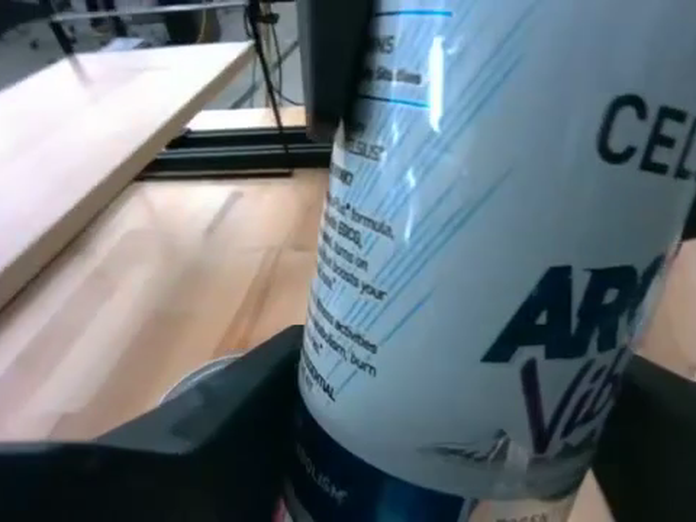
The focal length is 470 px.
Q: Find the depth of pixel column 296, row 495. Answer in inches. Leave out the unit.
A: 3.2
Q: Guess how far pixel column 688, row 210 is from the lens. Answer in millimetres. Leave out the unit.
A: 61
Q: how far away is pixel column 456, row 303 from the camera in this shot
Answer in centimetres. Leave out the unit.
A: 5.9
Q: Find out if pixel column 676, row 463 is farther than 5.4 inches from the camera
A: No.
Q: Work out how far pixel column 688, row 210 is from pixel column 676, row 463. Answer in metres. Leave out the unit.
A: 0.036
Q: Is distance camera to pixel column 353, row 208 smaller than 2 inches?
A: No.
